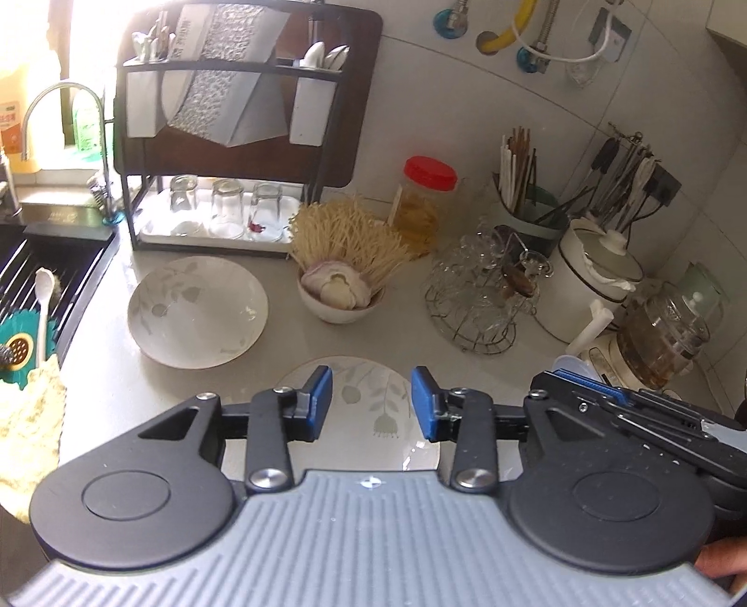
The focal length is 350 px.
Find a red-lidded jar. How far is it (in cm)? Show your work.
Location: (424, 194)
Edges: (395, 198), (444, 214)
Span in the image = sqrt((444 - 395)^2 + (214 - 198)^2) = 52 px
Actual span: about 8.9 cm
Depth = focal length * actual span / span in the image = 350 * 8.9 / 52 = 59.9 cm
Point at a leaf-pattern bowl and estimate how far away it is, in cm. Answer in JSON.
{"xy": [195, 313], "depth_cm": 41.6}
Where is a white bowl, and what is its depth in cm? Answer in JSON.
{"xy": [330, 314], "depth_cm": 42.4}
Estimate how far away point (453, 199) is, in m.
0.581
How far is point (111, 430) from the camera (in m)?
0.275
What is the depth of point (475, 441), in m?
0.073
